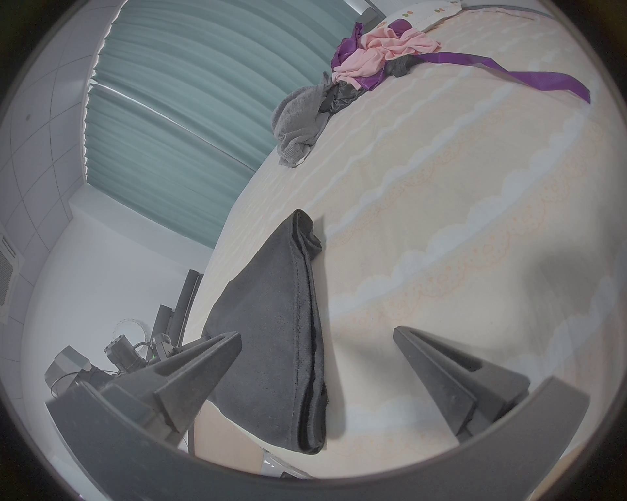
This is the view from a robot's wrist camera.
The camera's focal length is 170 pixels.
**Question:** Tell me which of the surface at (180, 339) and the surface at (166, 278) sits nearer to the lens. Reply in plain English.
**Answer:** The surface at (180, 339) is closer.

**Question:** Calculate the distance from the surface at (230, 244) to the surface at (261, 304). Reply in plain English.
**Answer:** I'd say 52.1 cm.

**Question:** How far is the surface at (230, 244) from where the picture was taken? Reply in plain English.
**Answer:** Looks like 62.0 cm.

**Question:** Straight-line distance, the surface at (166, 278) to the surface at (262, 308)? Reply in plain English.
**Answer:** roughly 293.4 cm

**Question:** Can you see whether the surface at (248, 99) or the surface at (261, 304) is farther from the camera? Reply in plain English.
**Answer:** I think the surface at (248, 99).

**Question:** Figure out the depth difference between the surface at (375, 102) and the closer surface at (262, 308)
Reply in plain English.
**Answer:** By about 4.6 cm.

